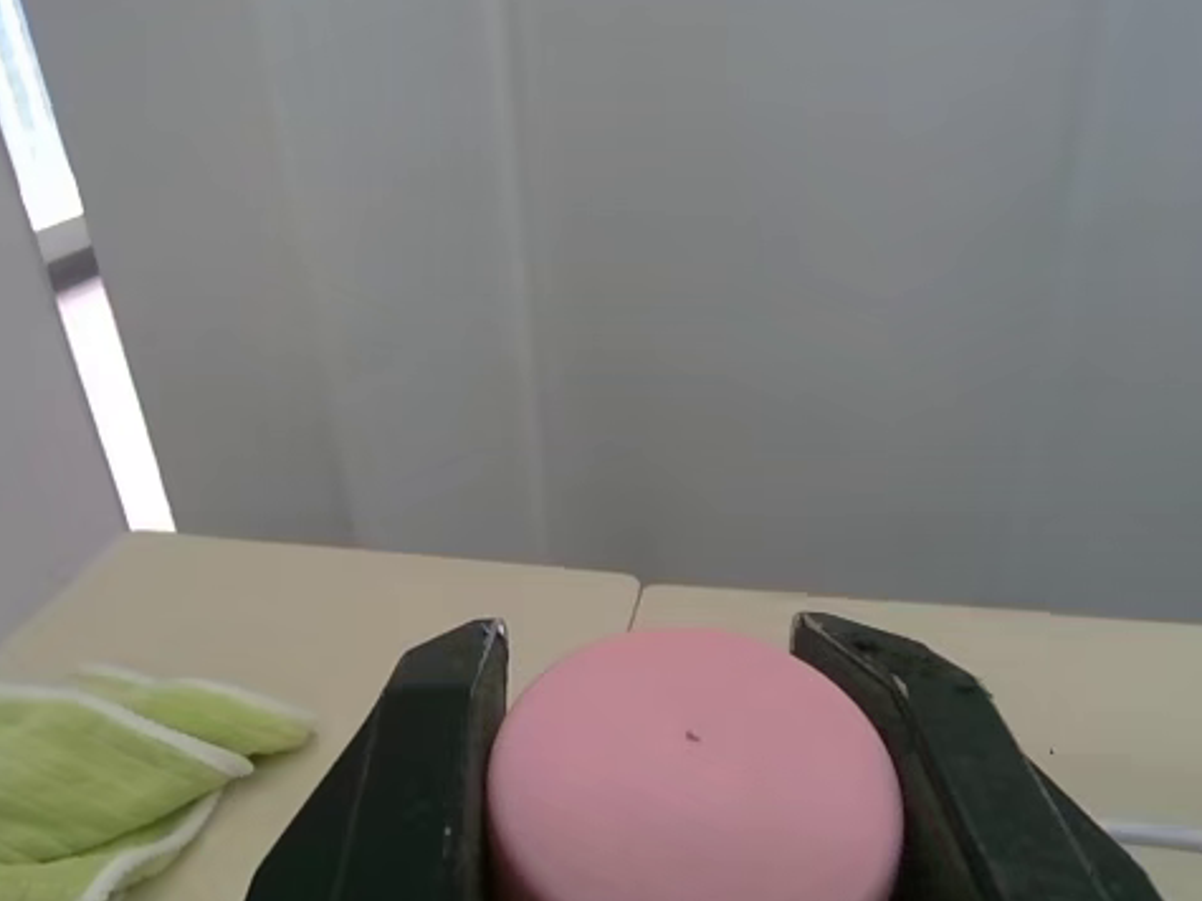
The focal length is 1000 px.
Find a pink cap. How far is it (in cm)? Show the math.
Position in the image: (697, 803)
Edge pixels: (494, 861), (894, 861)
Size in the image = 894 − 494 = 400 px
Physical size ≈ 2.8 cm
Depth = focal length × physical size / size in the image = 1000 × 2.8 / 400 = 7.0 cm
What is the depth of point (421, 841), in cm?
6.3
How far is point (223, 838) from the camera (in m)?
0.47
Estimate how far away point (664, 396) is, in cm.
84.3
